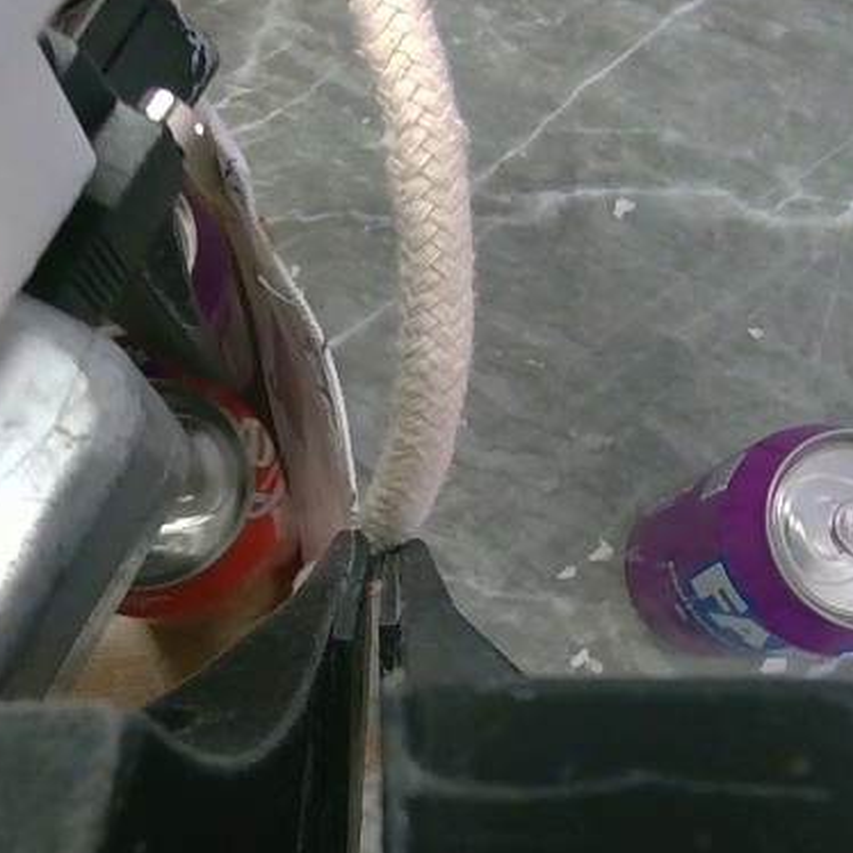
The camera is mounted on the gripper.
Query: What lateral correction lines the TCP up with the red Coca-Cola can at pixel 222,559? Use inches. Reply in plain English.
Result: To be in line with the red Coca-Cola can at pixel 222,559, the fingertips should slide 1.8 in left.
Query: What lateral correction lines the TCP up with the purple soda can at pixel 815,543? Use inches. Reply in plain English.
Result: To be in line with the purple soda can at pixel 815,543, the fingertips should slide 4.2 in right.
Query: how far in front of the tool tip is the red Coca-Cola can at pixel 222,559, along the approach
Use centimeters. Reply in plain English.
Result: The approach depth from the fingertips to the red Coca-Cola can at pixel 222,559 is about 3.9 cm.
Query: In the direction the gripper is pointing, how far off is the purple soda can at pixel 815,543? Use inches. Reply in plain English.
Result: Looking down the gripper's axis, the fingertips are behind the purple soda can at pixel 815,543 by 1.9 in.
